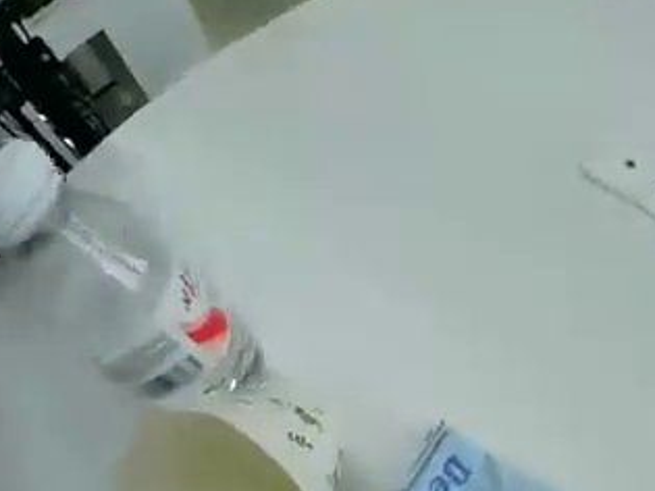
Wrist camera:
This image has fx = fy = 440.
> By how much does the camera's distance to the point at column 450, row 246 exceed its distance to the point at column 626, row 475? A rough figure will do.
4 inches
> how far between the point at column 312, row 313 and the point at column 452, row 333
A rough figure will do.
3 inches
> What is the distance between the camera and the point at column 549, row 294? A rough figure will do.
9 inches
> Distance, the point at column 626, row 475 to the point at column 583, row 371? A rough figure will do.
2 inches
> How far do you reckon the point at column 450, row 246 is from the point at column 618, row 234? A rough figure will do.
4 inches
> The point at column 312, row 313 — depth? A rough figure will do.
10 inches
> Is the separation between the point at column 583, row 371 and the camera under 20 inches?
yes
